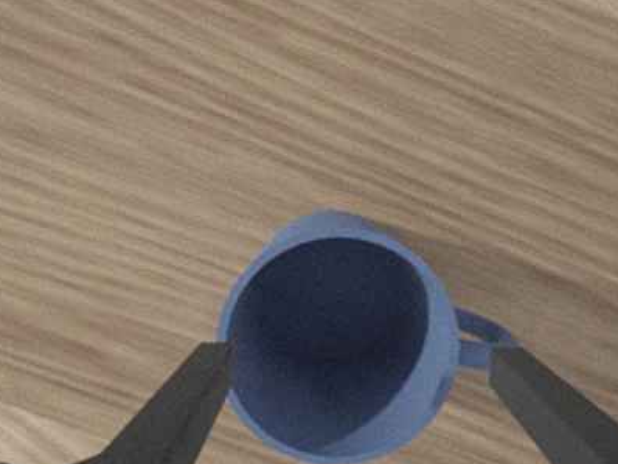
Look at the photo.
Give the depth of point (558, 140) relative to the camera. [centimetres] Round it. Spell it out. Twenty-four centimetres
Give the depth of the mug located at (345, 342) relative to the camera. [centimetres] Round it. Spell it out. Twenty-five centimetres
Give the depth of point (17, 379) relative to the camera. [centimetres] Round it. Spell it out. Twenty-six centimetres
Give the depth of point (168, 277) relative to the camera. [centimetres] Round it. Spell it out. Twenty-five centimetres
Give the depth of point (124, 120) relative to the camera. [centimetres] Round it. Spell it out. Twenty-four centimetres
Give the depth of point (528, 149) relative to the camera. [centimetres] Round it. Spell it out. Twenty-four centimetres
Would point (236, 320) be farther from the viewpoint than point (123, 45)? No
